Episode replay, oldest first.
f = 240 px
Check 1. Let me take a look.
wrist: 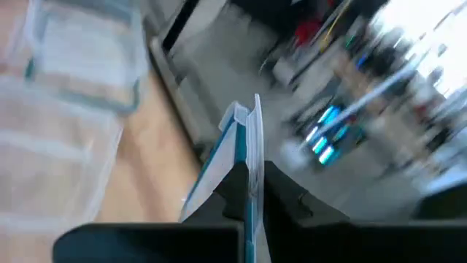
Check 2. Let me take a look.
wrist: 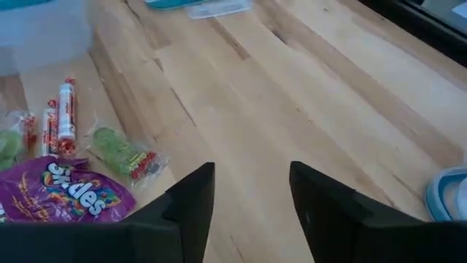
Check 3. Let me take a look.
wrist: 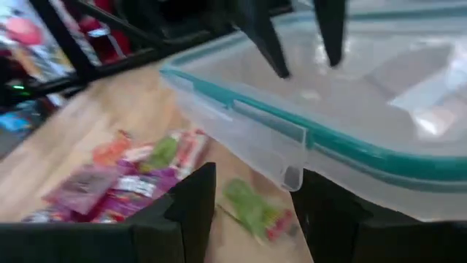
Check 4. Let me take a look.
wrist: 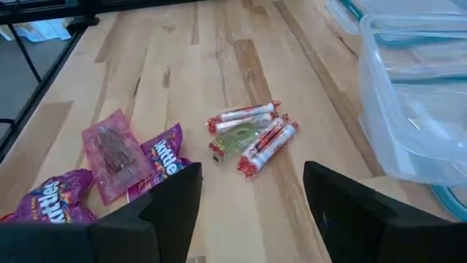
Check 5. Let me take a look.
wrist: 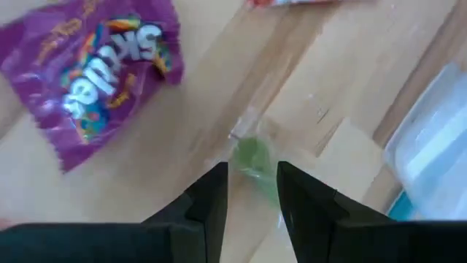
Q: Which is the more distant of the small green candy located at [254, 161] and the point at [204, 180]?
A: the small green candy located at [254, 161]
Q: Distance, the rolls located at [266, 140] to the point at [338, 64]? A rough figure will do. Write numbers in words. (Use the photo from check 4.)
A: one hundred seventy-nine millimetres
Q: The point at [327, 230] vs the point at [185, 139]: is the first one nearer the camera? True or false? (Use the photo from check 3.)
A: true
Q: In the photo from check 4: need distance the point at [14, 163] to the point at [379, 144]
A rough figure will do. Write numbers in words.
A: three hundred ninety-one millimetres
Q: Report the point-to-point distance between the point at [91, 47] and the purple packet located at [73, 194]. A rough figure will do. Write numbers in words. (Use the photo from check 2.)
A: one hundred seventy-seven millimetres
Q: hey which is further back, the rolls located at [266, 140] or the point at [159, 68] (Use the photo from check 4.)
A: the point at [159, 68]
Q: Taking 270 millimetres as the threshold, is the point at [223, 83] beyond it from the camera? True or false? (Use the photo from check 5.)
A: false
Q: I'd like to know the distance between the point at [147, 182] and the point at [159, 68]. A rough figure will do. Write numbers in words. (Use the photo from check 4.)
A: two hundred three millimetres
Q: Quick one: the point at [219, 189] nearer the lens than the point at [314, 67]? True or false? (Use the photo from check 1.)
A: true
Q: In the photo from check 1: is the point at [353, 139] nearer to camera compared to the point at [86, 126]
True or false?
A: false
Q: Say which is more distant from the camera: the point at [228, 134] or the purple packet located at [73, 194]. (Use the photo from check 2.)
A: the point at [228, 134]
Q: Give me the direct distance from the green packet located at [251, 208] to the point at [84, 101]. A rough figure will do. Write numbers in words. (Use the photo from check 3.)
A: four hundred eighty-two millimetres
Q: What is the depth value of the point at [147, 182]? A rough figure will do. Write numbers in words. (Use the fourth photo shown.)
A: two hundred twenty-two millimetres
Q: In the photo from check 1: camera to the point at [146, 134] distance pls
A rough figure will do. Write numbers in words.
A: four hundred sixty-four millimetres
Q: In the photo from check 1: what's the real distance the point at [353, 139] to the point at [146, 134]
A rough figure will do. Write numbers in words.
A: two thousand eight hundred two millimetres
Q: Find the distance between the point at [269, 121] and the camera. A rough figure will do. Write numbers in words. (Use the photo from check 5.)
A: one hundred twenty-nine millimetres
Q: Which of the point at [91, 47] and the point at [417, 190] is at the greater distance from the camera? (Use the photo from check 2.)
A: the point at [91, 47]
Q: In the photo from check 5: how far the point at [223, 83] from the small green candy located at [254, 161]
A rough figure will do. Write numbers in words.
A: forty-four millimetres
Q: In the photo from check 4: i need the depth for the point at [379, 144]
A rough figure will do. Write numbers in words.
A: two hundred thirty-six millimetres
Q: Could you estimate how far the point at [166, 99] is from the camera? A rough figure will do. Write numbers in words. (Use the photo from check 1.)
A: five hundred fifty-nine millimetres
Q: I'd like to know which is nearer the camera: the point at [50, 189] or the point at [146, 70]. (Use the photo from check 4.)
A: the point at [50, 189]
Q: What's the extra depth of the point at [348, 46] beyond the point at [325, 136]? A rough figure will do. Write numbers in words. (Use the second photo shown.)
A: fifty-eight millimetres
